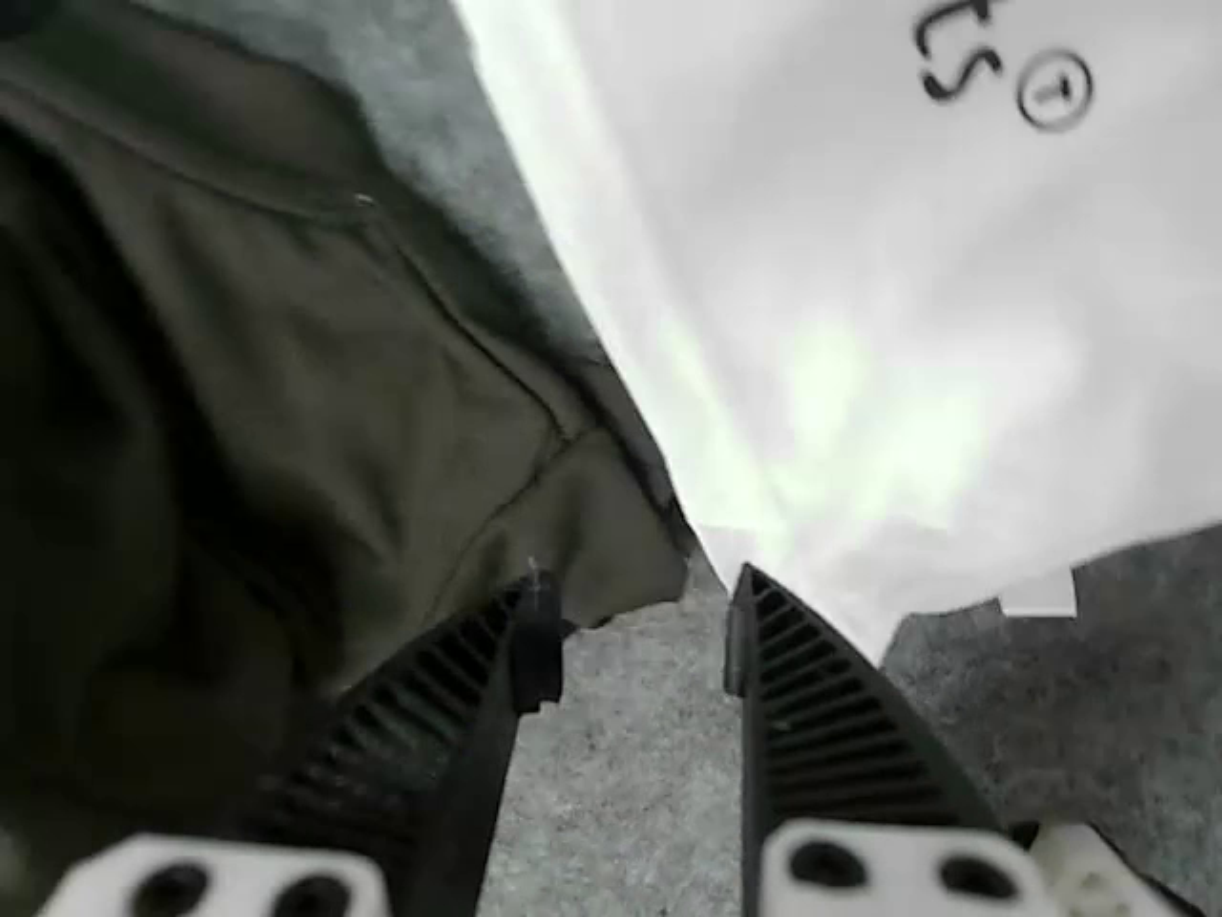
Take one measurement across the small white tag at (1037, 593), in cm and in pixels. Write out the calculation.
Physical size ≈ 1.5 cm
Edge pixels: (1003, 593), (1075, 593)
Size in the image = 1075 - 1003 = 72 px
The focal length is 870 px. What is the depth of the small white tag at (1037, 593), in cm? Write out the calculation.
Depth = focal length * physical size / size in the image = 870 * 1.5 / 72 = 18.1 cm
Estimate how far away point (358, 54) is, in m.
0.16
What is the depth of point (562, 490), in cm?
17.2
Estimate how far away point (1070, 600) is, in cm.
17.9
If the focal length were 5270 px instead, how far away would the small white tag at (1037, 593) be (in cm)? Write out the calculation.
Depth = focal length * physical size / size in the image = 5270 * 1.5 / 72 = 109.8 cm
